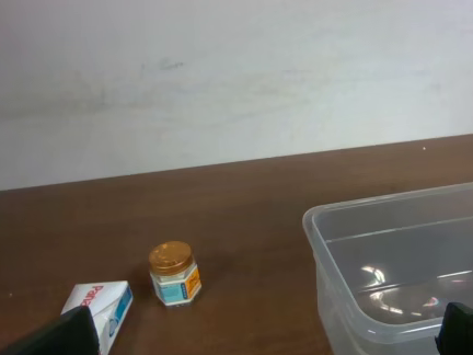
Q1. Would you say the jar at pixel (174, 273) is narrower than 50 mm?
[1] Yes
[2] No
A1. [1]

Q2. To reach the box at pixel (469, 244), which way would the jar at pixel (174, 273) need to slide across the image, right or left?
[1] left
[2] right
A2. [2]

